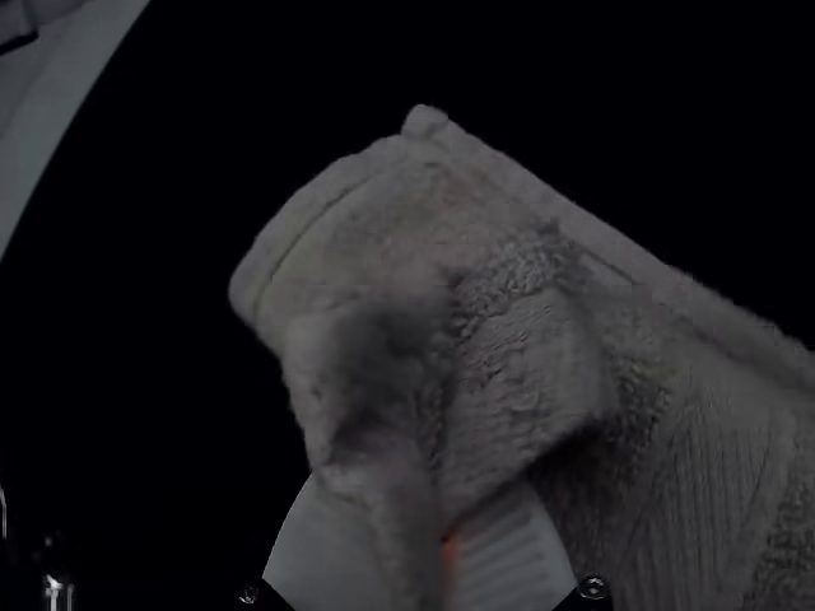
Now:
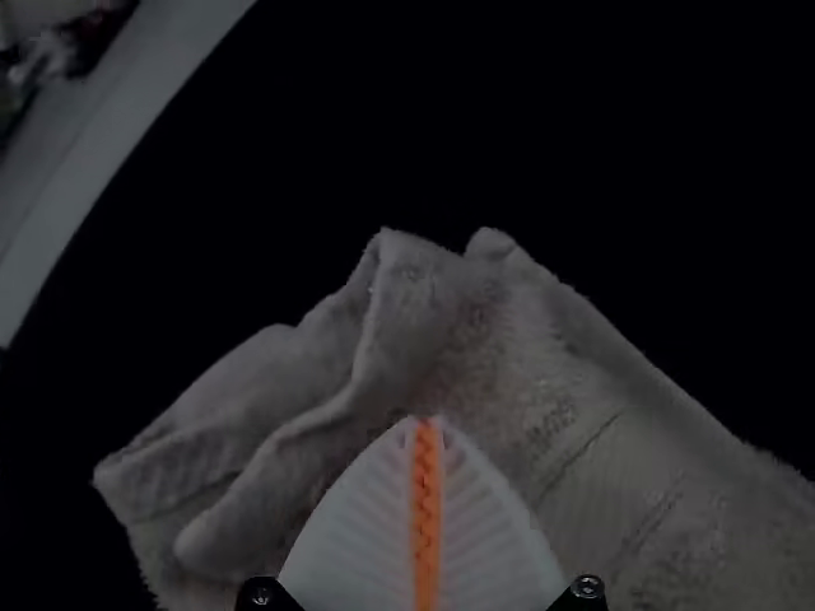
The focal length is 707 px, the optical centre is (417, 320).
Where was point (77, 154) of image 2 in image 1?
[28, 110]
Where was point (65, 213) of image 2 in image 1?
[25, 165]
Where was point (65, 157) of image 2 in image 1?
[17, 115]
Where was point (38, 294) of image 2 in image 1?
[8, 244]
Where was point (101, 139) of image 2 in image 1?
[51, 93]
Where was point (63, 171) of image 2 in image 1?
[16, 128]
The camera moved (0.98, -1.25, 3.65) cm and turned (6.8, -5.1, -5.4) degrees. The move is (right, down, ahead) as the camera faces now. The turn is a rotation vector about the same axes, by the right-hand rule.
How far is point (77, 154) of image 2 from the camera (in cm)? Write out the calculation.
Same point in image 1: (28, 110)
Lens distortion: too large to triangulate
Estimated depth ≈ 55.8 cm
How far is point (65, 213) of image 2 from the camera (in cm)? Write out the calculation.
Same point in image 1: (25, 165)
Lens distortion: too large to triangulate
Estimated depth ≈ 50.2 cm
